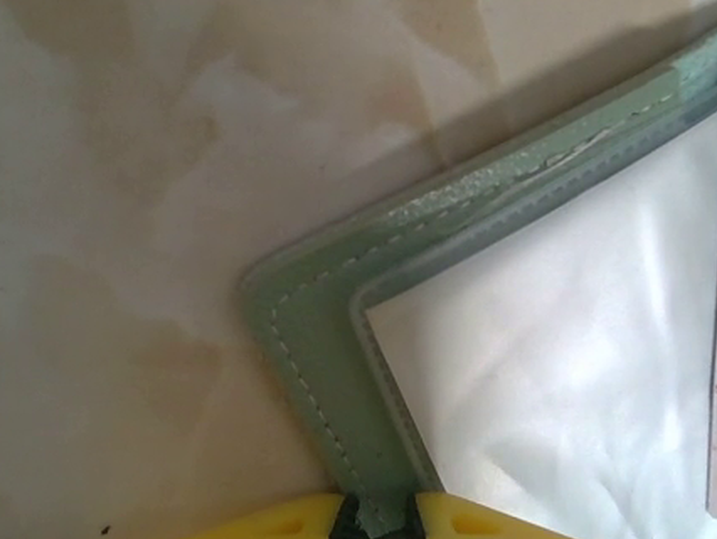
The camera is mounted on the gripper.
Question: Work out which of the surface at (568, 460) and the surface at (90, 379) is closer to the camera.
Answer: the surface at (90, 379)

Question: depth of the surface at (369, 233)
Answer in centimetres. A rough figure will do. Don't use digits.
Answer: eight centimetres

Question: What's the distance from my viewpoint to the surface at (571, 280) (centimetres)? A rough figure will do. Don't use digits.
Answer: nine centimetres

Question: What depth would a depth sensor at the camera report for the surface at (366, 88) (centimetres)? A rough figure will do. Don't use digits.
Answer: seven centimetres

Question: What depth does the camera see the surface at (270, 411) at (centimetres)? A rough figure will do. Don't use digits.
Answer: eight centimetres

